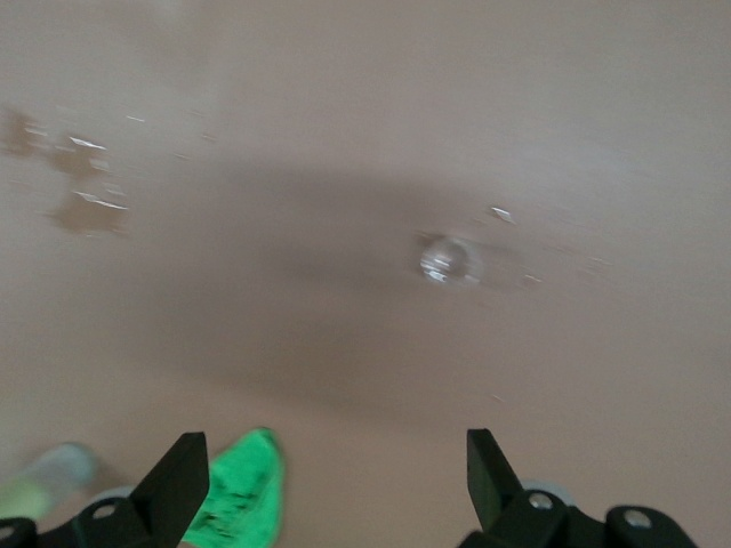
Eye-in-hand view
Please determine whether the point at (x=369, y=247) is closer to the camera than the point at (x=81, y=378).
yes
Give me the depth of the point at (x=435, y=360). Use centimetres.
54
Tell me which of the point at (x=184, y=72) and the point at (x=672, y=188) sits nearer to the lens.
point at (x=672, y=188)
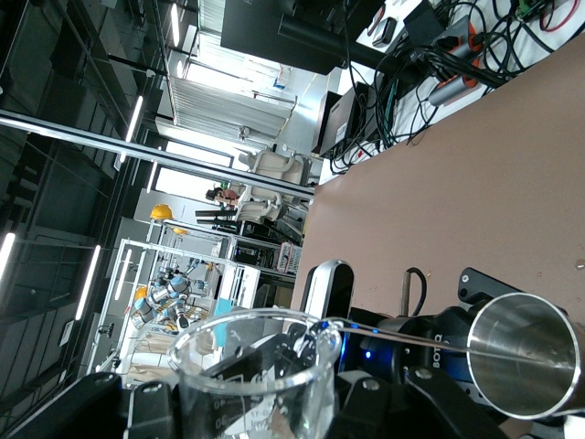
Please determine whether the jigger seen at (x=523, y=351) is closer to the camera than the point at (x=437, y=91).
yes
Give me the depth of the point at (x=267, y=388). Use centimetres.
10
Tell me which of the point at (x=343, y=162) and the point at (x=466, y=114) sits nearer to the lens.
point at (x=466, y=114)
